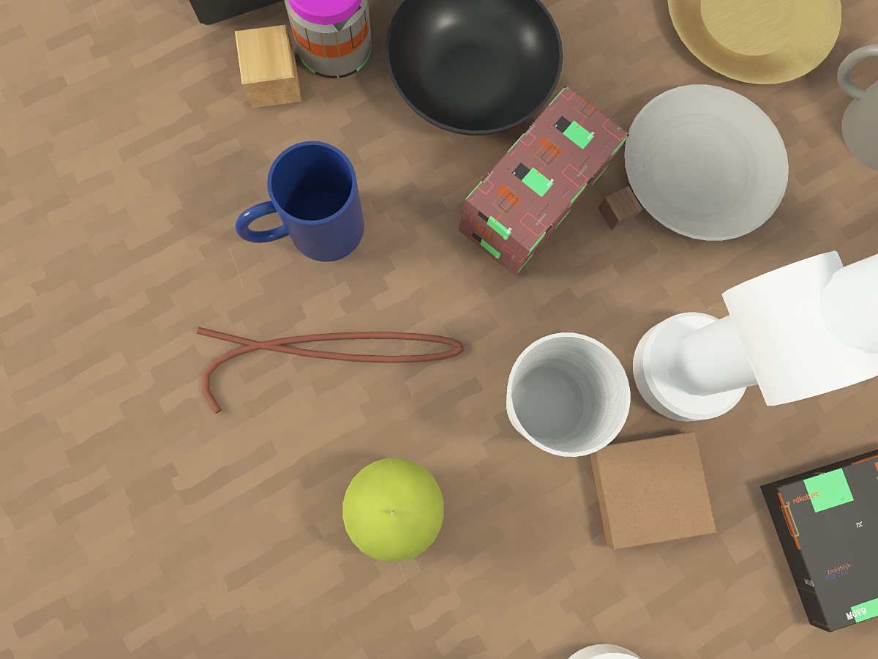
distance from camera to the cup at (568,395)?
In this image, the depth of the cup at (568,395) is roughly 0.604 meters.
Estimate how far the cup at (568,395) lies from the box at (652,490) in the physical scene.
distance from the box at (652,490) to the cup at (568,395) is roughly 0.103 meters
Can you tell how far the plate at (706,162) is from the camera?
In this image, the depth of the plate at (706,162) is roughly 0.650 meters.
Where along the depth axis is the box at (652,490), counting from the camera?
Along the camera's viewing axis, the box at (652,490) is 0.575 meters out.
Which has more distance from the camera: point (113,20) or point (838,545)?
Out of point (838,545) and point (113,20), the one further from the camera is point (113,20).
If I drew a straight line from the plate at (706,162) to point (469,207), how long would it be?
The 3D distance between the plate at (706,162) and point (469,207) comes to 0.245 meters.
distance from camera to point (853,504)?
Measured from the camera, point (853,504) is 0.573 meters away.
